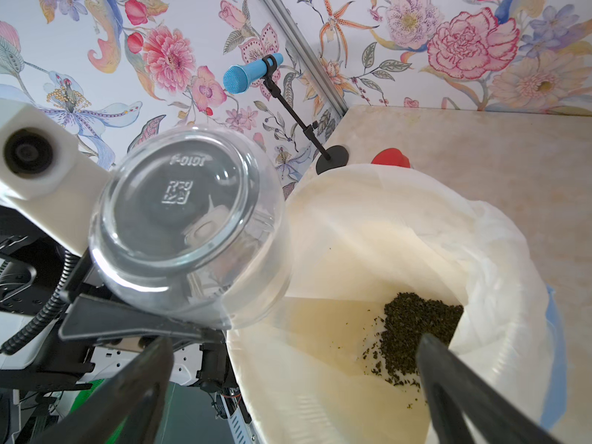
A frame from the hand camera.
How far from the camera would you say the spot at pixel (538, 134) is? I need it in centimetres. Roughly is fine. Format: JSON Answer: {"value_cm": 46}
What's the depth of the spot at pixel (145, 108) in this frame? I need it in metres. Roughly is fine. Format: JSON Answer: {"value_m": 0.61}
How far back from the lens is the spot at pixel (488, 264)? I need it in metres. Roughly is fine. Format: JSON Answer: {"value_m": 0.18}
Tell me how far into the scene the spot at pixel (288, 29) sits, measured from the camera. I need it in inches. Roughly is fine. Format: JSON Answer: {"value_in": 28}
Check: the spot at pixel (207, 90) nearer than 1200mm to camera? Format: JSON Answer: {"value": true}
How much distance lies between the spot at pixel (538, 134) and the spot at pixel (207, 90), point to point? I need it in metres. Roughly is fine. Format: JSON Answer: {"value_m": 0.75}
